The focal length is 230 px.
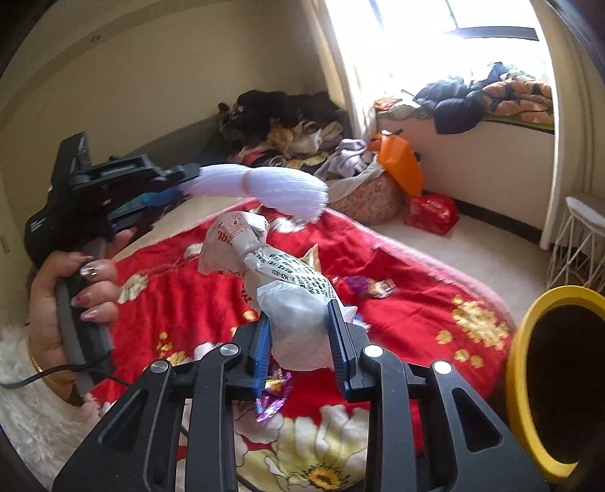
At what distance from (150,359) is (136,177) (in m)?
0.29

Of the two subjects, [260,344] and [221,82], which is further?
[221,82]

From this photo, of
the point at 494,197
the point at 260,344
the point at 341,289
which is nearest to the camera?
the point at 260,344

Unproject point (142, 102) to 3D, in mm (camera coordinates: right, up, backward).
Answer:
(-1651, 1487, -1622)

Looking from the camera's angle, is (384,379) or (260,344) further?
(260,344)

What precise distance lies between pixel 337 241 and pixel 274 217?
0.854 feet

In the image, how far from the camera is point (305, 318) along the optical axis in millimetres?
110

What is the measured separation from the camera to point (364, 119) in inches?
62.52

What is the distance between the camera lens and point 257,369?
7.1cm

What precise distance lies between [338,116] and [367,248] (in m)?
1.68

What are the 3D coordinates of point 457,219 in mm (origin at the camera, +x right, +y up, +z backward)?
(1017, 179, -1273)

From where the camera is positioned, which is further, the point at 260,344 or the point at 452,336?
the point at 452,336

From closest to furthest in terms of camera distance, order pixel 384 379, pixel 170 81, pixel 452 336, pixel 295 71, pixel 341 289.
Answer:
pixel 384 379 → pixel 452 336 → pixel 341 289 → pixel 170 81 → pixel 295 71

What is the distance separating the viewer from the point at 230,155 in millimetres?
1846

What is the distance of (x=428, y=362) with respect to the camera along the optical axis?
19.3cm

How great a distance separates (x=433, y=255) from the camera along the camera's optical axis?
1.09 metres

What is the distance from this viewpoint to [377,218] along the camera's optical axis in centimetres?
145.3

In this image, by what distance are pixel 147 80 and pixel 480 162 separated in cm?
300.9

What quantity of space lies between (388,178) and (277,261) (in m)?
1.39

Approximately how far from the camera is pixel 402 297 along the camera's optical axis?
11.56 inches

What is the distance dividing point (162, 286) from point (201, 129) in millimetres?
1967

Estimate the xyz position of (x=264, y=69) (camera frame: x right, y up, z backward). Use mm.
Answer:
(-424, 1983, -2025)

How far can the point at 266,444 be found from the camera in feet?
0.52
